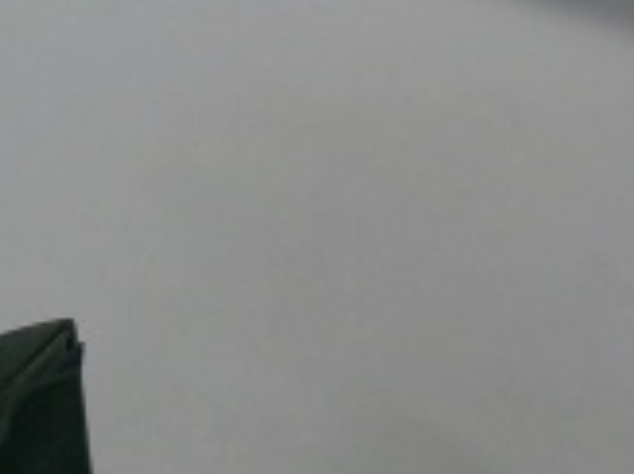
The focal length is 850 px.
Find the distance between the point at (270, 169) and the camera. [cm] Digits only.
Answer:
17.7
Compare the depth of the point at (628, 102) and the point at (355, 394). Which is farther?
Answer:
point at (628, 102)
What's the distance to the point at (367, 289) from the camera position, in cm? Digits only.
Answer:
16.1
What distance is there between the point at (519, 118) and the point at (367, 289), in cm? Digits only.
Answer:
5.3
